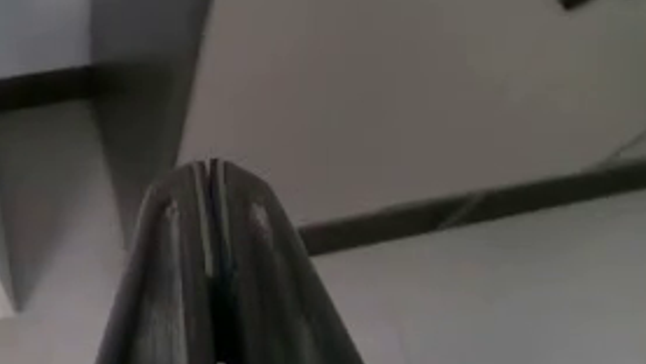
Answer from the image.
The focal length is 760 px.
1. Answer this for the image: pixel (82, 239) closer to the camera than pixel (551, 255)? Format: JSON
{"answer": true}
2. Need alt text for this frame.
Dark gripper fingers in front of plain pale surfaces and dark strips.
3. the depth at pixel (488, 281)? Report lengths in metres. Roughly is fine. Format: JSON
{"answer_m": 1.22}
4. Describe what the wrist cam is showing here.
A dark gripper with its fingers together points up from the bottom of a dim, blurry view of plain grey-beige surfaces crossed by dark strips.
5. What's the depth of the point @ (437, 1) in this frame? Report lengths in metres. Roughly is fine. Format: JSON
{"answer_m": 0.57}
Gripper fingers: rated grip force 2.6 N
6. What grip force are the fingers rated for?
The gripper fingers are rated for 2.6 N.
